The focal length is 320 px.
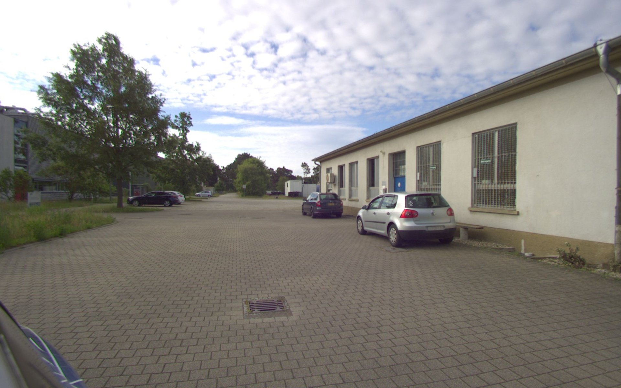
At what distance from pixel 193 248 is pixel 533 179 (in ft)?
29.1

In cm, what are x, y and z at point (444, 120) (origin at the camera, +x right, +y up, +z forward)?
(483, 243, 1121)

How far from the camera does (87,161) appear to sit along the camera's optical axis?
806 inches

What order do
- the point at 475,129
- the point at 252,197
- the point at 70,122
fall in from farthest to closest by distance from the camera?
the point at 252,197 > the point at 70,122 > the point at 475,129

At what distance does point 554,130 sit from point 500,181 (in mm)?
2028

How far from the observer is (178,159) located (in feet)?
166

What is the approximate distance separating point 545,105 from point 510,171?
181cm

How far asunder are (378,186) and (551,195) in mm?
9449

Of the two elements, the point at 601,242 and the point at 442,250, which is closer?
the point at 601,242

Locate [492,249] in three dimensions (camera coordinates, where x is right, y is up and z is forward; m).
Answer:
(4.76, -1.40, 8.25)

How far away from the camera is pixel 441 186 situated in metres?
11.5

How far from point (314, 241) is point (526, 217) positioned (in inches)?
227

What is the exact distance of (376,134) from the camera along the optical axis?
15.1 metres

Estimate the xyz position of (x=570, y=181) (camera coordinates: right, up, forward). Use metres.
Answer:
(5.75, 0.24, 7.00)

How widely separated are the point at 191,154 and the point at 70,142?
29.1 metres

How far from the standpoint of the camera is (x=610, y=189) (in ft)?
20.4

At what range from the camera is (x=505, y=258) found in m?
7.14

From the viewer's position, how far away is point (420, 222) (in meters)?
8.31

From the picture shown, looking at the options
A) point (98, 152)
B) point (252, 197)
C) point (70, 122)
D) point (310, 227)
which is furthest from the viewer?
point (252, 197)

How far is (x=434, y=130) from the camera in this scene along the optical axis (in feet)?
38.7

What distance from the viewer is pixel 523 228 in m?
8.14

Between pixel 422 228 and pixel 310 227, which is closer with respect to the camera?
pixel 422 228

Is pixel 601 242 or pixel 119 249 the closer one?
pixel 601 242
